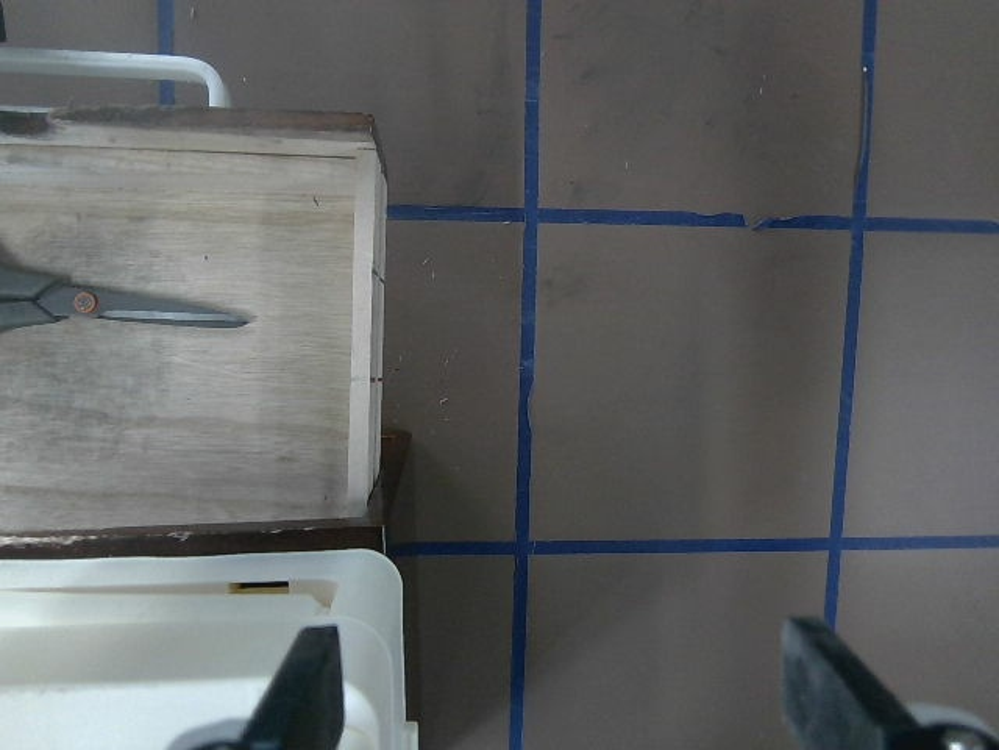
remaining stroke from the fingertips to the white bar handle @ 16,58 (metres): 0.20
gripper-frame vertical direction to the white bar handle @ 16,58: up
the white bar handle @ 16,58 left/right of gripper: left
